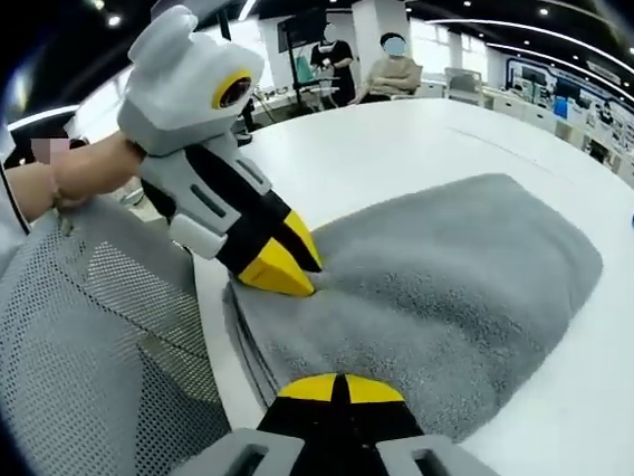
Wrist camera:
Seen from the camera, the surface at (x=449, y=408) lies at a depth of 7.7 cm.
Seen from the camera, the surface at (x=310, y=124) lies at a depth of 63.3 cm.
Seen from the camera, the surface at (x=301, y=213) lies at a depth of 25.5 cm.
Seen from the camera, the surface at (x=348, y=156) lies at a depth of 36.8 cm.
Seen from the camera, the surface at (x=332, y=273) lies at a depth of 15.9 cm.
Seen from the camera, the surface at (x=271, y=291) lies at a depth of 15.4 cm.
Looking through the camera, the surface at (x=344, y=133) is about 49.0 cm away.
